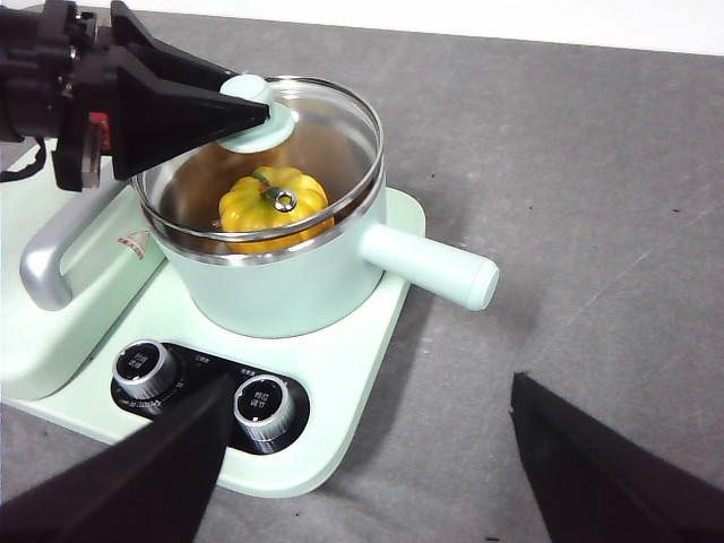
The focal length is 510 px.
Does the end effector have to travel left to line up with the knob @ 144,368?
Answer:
yes
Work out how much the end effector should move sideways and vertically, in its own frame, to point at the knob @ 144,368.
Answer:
It's 13.9 cm left and 9.7 cm down.
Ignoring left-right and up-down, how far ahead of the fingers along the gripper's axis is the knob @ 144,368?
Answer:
That'd be 16.6 cm.
